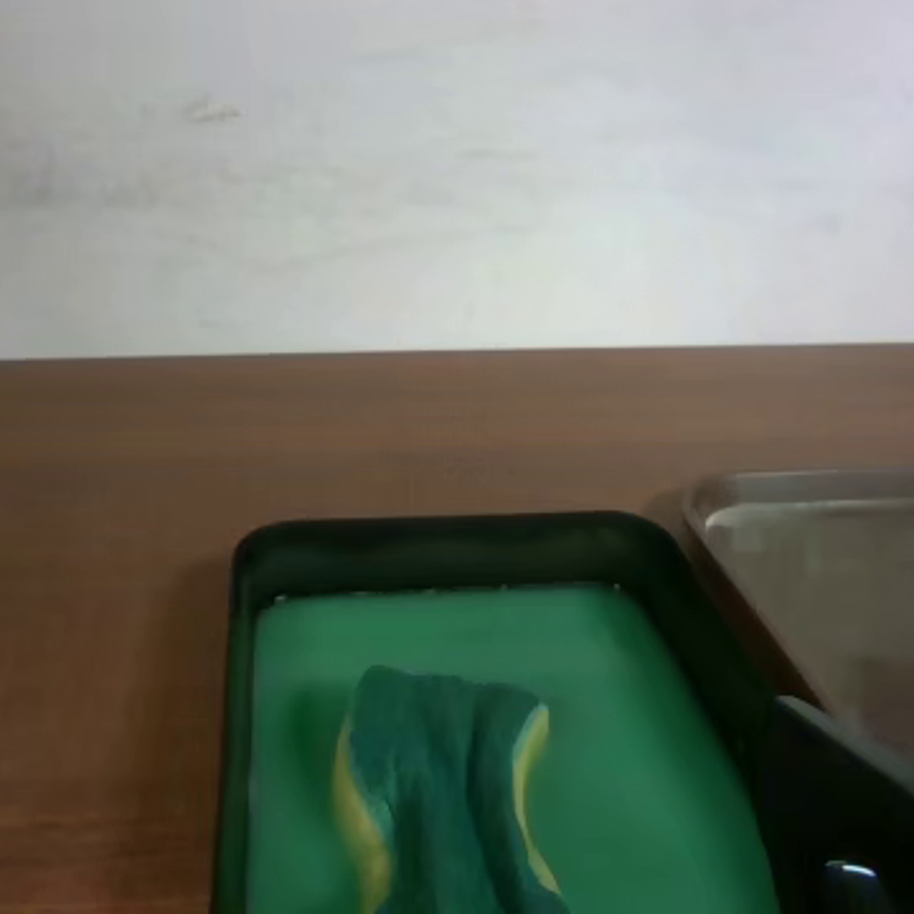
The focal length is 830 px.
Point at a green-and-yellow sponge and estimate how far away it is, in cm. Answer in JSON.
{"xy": [443, 735], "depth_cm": 27.1}
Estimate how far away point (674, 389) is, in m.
0.57
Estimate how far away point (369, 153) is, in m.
0.56
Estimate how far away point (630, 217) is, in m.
0.60
